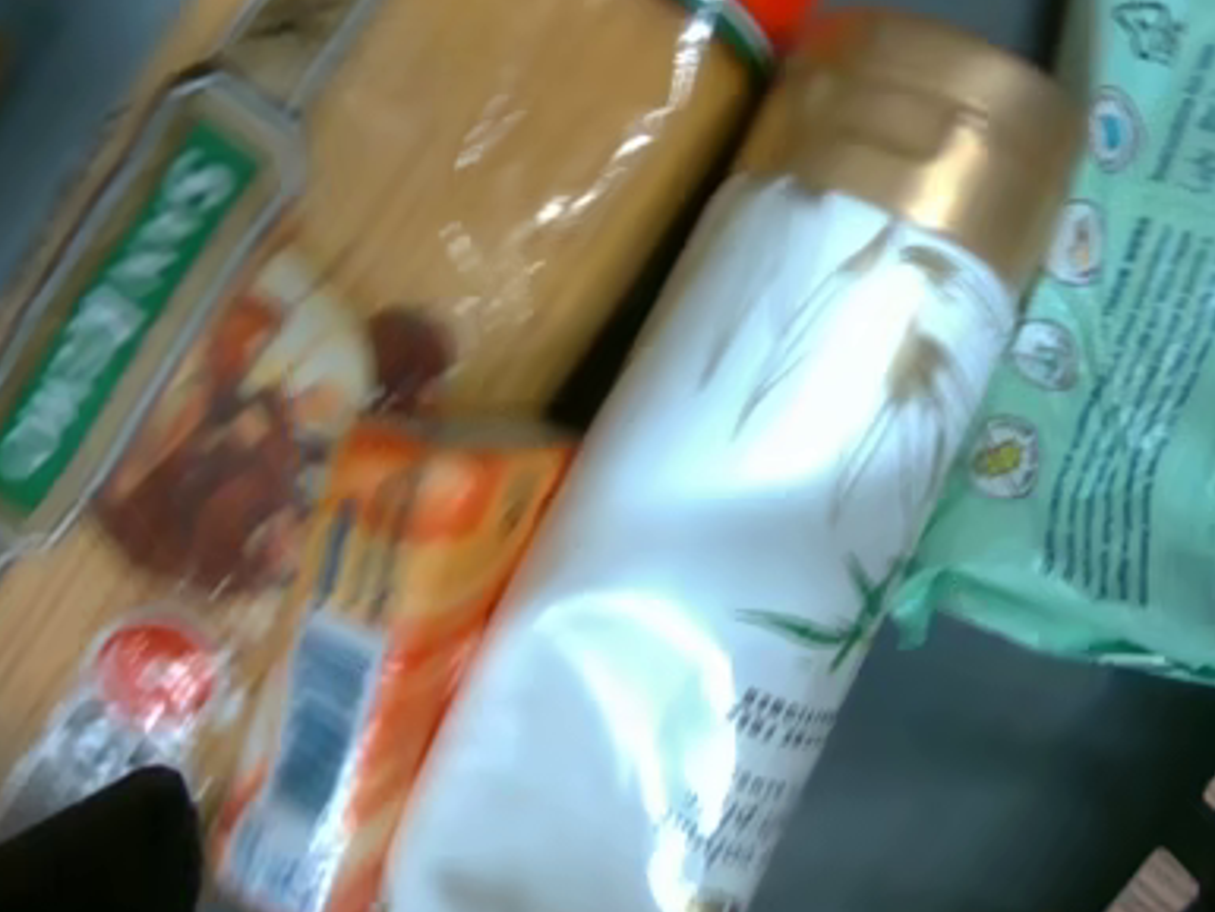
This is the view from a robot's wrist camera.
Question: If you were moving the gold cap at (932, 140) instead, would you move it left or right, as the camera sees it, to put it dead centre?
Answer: left

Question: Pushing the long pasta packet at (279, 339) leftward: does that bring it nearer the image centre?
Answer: no

